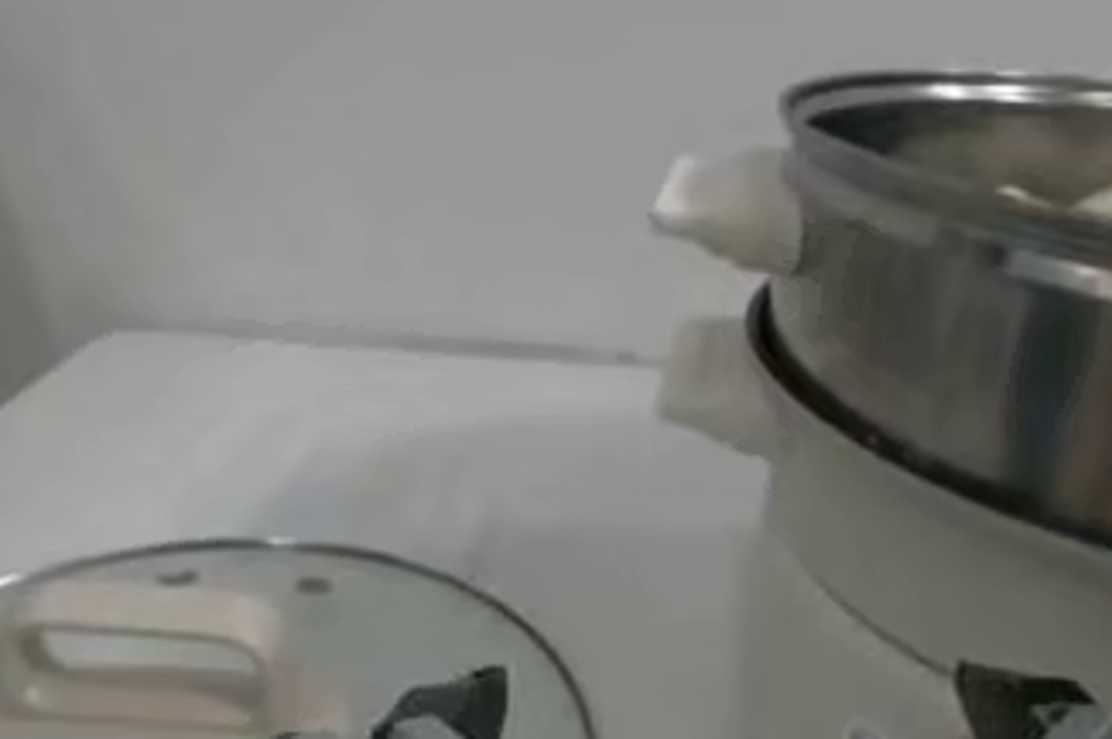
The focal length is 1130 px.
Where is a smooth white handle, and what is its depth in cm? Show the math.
Position in the image: (723, 206)
Edge pixels: (651, 210), (798, 210)
Size in the image = 798 − 651 = 147 px
Physical size ≈ 4.3 cm
Depth = focal length × physical size / size in the image = 1130 × 4.3 / 147 = 33.1 cm
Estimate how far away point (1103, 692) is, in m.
0.273
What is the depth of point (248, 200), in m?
0.689
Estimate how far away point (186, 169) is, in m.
0.682
